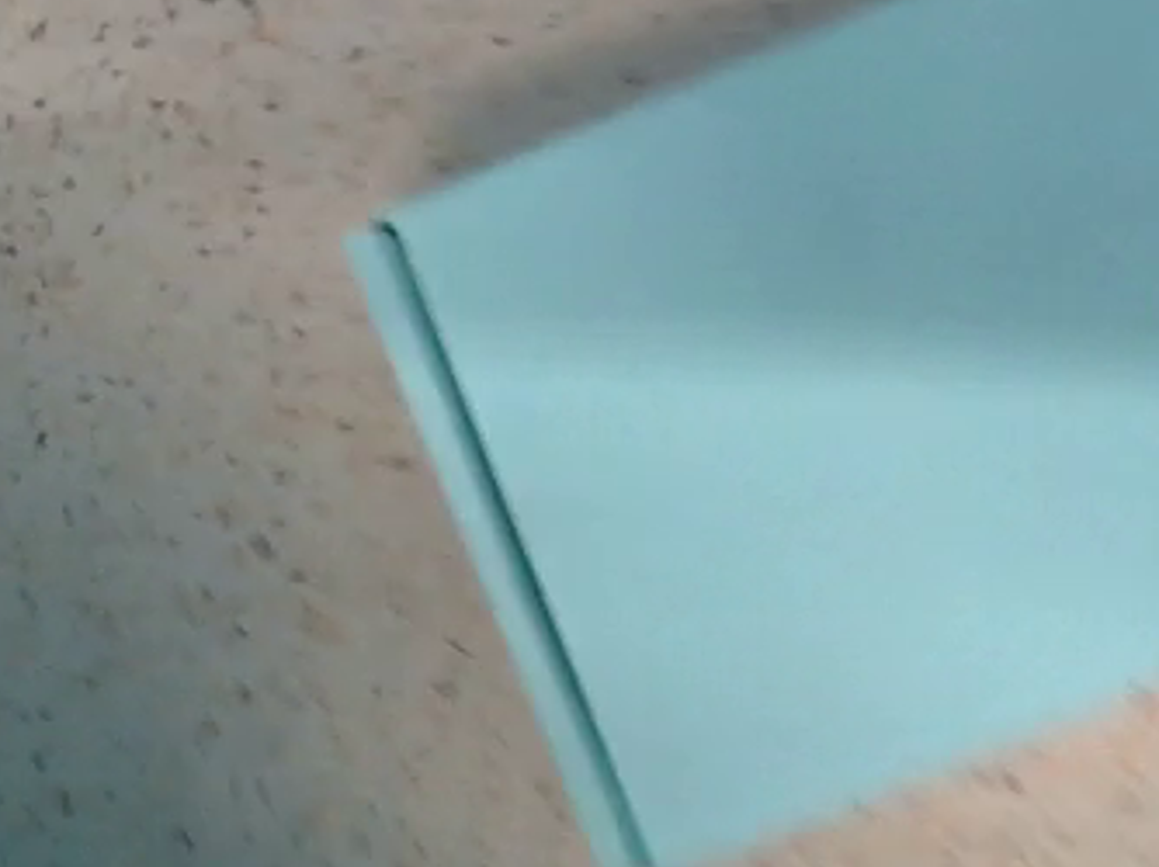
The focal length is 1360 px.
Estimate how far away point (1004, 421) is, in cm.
18.5
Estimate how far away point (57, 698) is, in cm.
23.6
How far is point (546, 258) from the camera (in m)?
0.192
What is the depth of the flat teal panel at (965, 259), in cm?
18.7
